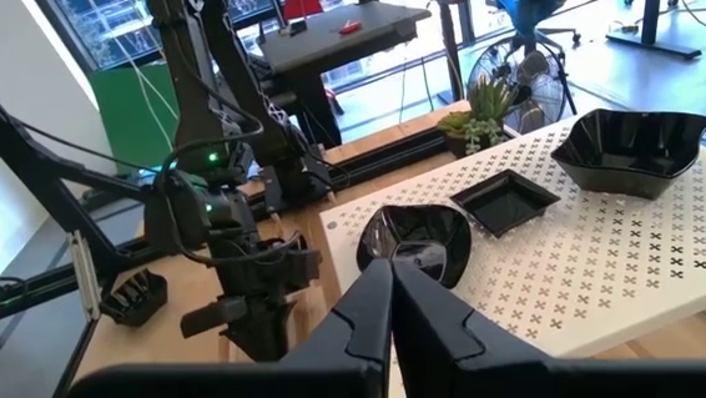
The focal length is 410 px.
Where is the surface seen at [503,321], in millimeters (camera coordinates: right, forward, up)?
(94, 251, -77)

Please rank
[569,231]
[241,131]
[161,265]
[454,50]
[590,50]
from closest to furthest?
[569,231] < [241,131] < [161,265] < [454,50] < [590,50]

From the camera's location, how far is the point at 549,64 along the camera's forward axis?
7.473 feet

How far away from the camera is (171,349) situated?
53.5cm

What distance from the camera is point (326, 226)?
0.39 metres

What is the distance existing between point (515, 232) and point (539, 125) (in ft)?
7.16

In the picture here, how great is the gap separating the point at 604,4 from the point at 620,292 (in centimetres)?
444.6

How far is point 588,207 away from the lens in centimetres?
31.1

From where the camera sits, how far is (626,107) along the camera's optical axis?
8.286 ft

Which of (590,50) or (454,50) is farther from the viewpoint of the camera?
(590,50)

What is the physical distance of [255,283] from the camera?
0.41m

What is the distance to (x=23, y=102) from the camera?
3008 millimetres

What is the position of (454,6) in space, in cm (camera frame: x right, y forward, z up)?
(68.8, 273.5, 129.9)

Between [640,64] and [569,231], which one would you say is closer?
[569,231]

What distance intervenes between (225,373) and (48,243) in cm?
392.3

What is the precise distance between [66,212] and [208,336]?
33.5 cm

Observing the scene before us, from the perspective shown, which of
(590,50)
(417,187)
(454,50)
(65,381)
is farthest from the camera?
(590,50)

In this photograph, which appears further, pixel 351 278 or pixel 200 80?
pixel 200 80

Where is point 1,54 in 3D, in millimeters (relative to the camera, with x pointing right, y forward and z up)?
(-2501, 2876, 1030)

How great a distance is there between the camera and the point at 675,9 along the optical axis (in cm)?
341.6

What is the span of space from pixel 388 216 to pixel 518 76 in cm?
221.3

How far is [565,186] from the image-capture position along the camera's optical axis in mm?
338

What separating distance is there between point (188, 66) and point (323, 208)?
1.131ft
